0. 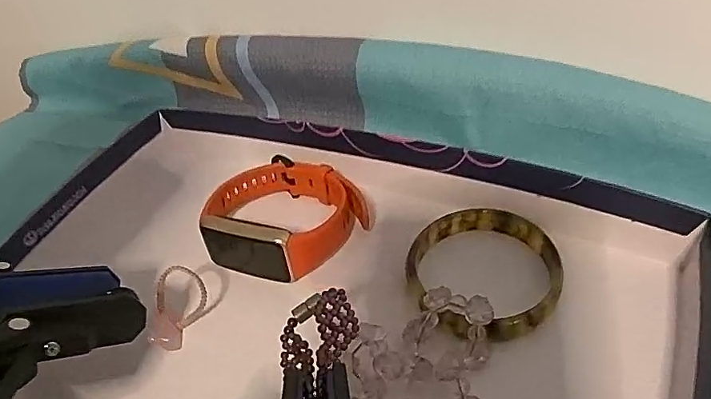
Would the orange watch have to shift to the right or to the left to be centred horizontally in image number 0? right
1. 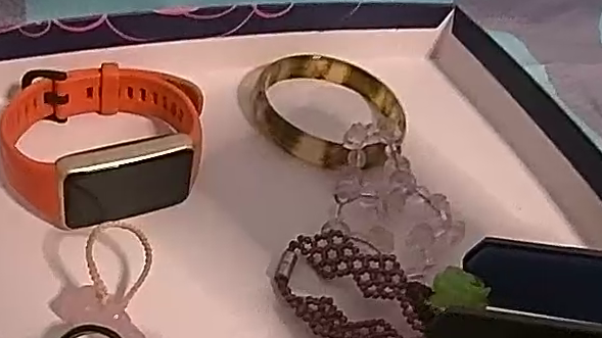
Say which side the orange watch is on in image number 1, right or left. left
